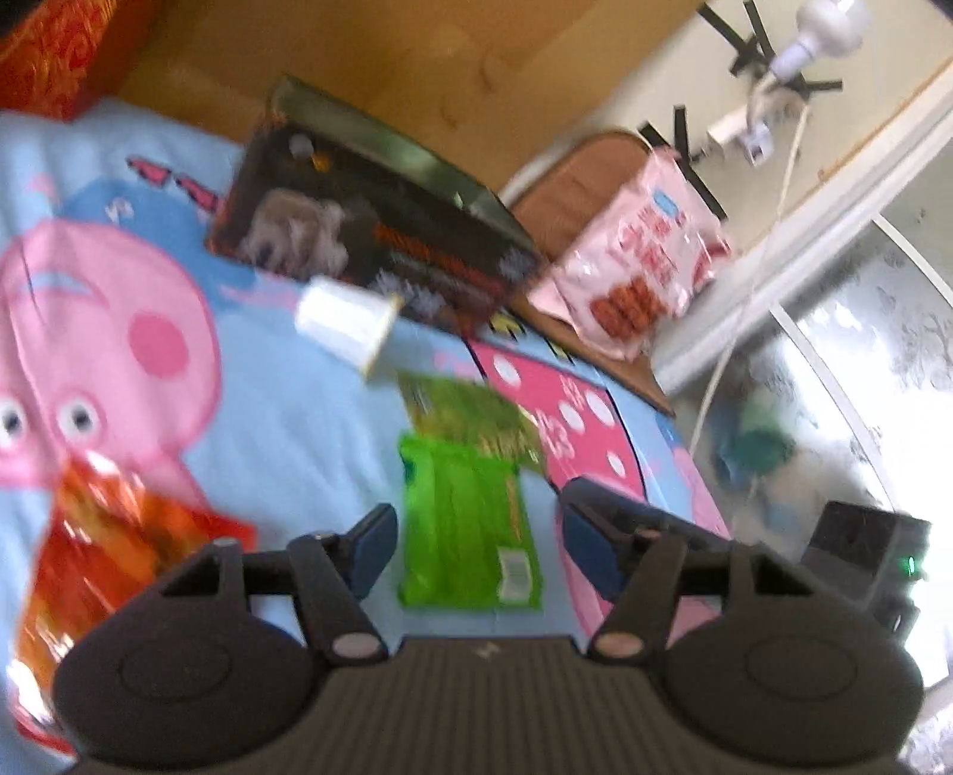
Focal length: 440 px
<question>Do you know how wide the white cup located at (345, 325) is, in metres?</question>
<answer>0.033</answer>
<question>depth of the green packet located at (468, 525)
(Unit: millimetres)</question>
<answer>185</answer>
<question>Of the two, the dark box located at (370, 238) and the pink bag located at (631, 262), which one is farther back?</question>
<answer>pink bag</answer>
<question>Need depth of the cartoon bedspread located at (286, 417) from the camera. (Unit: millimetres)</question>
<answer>174</answer>
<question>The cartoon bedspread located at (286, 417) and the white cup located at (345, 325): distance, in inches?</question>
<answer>2.0</answer>
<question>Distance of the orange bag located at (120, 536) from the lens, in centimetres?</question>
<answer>9.0</answer>
